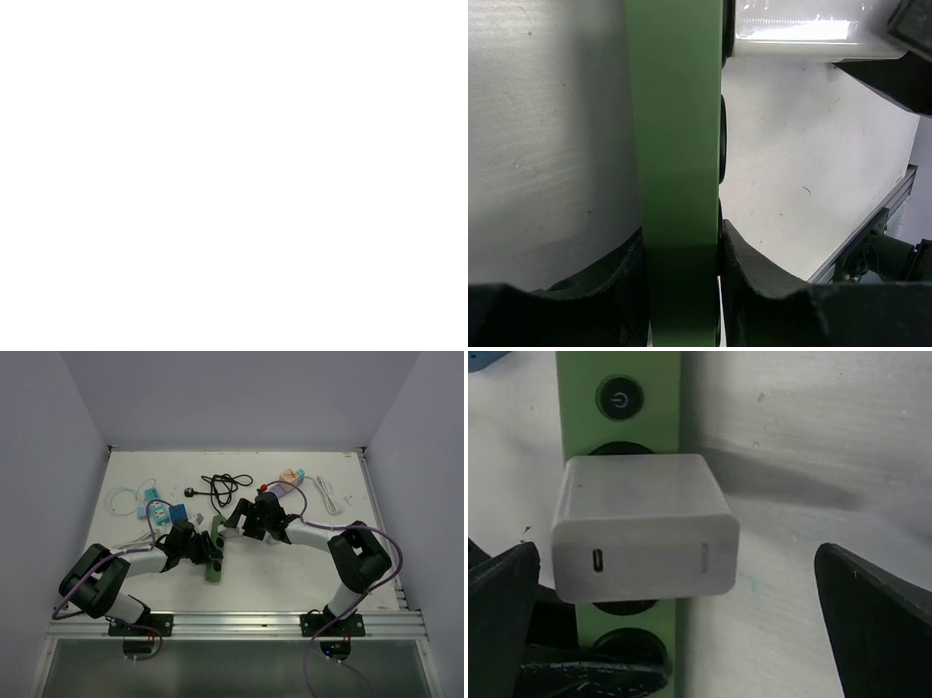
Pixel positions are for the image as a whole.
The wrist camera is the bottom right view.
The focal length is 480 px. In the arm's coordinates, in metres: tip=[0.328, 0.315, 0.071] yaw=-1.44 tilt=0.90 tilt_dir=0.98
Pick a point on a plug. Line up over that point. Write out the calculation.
Plug: at (644, 527)
Spot straight below the gripper: (676, 555)
Gap right in the picture ≈ 0.000 m
Gap up in the picture ≈ 0.013 m
Picture right, in the arm's axes = (cos(yaw), sin(yaw)) = (cos(-1.44), sin(-1.44)) = (0.130, -0.991)
Picture up, in the arm's axes = (-sin(yaw), cos(yaw)) = (0.991, 0.130)
Move = gap right × picture right + gap up × picture up = 0.000 × (0.130, -0.991) + 0.013 × (0.991, 0.130) = (0.013, 0.002) m
New position = tip + move = (0.328, 0.315) + (0.013, 0.002) = (0.341, 0.317) m
Distance to move = √(0.013² + 0.002²) = 0.013 m
Lined up to begin with (within 0.02 m)? 0.013 < 0.02, so yes
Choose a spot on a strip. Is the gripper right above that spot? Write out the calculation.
Strip: at (624, 356)
Spot straight below the gripper: (676, 555)
Gap right in the picture ≈ -0.042 m
Gap up in the picture ≈ 0.057 m
Picture right, in the arm's axes = (cos(yaw), sin(yaw)) = (cos(-1.44), sin(-1.44)) = (0.130, -0.991)
Picture up, in the arm's axes = (-sin(yaw), cos(yaw)) = (0.991, 0.130)
Move = gap right × picture right + gap up × picture up = -0.042 × (0.130, -0.991) + 0.057 × (0.991, 0.130) = (0.051, 0.049) m
New position = tip + move = (0.328, 0.315) + (0.051, 0.049) = (0.379, 0.364) m
Distance to move = √(0.051² + 0.049²) = 0.071 m
Lined up (within 0.02 m)? 0.071 ≥ 0.02, so no
